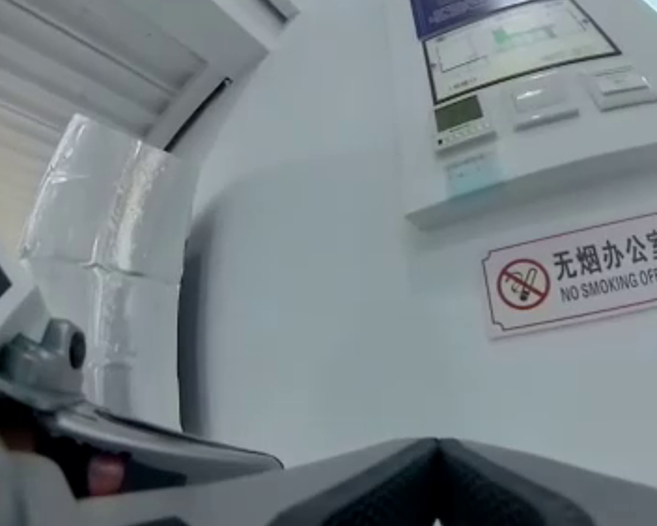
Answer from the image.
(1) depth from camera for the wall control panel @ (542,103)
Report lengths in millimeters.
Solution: ~273 millimeters
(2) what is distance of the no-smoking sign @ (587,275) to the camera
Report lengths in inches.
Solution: ~8.9 inches
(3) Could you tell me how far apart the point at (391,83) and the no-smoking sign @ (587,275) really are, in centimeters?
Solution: ~51.9 centimeters
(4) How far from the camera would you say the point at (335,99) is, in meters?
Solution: ~0.643 meters
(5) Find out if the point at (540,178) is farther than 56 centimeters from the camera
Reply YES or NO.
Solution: NO
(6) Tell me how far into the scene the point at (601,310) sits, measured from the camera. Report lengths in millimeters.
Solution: ~205 millimeters
